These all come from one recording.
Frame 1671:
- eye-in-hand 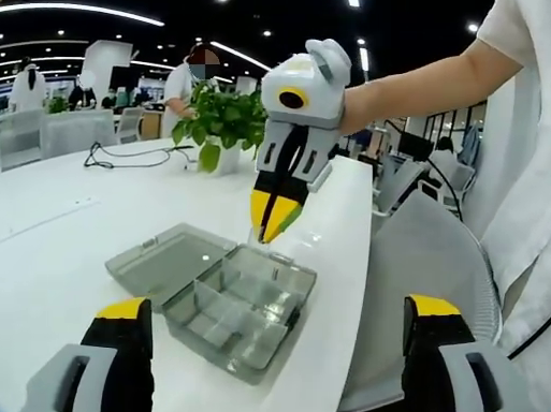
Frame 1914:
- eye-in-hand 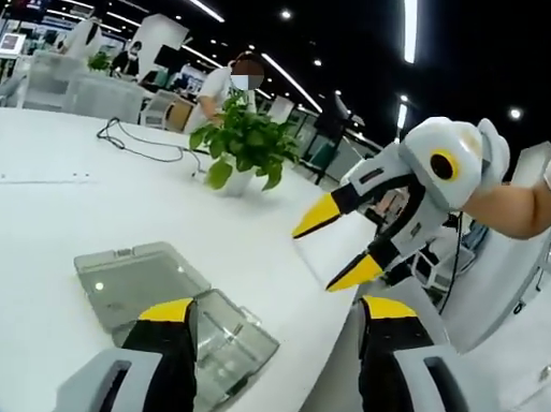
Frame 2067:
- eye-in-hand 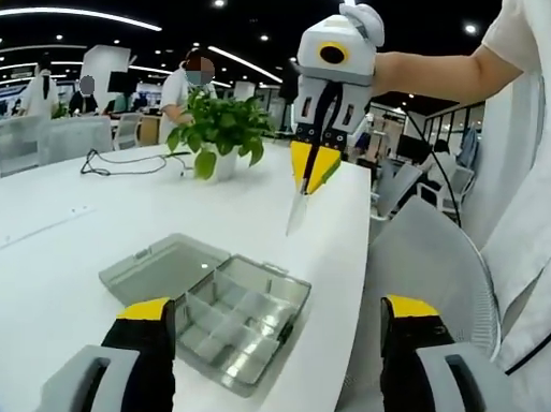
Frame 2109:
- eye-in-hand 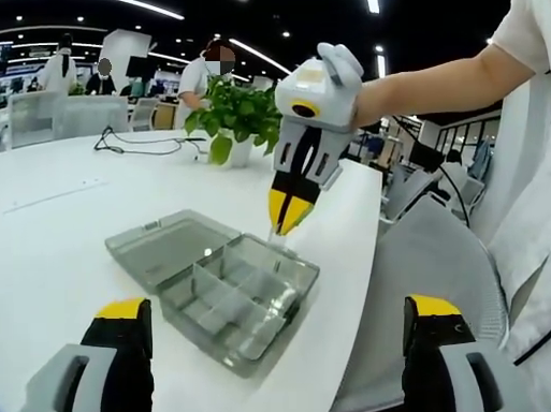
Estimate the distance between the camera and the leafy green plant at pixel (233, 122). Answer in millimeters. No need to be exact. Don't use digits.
six hundred forty-five millimetres
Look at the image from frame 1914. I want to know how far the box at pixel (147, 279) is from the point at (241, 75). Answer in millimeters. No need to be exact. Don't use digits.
one thousand four hundred fifty-four millimetres
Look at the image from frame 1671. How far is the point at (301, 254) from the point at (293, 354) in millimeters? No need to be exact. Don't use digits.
two hundred six millimetres
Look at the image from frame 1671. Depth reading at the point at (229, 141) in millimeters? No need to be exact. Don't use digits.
six hundred seventy-four millimetres
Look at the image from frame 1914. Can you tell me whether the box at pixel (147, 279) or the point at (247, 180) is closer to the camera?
the box at pixel (147, 279)
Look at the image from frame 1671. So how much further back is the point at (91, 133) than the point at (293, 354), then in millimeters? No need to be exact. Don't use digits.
six hundred four millimetres
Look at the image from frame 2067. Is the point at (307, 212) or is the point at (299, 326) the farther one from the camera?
the point at (307, 212)
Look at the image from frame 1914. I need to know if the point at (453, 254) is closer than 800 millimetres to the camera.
no
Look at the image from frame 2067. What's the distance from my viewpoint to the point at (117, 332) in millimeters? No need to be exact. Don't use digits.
sixty-four millimetres
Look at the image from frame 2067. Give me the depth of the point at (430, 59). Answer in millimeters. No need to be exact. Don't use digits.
two hundred fourteen millimetres
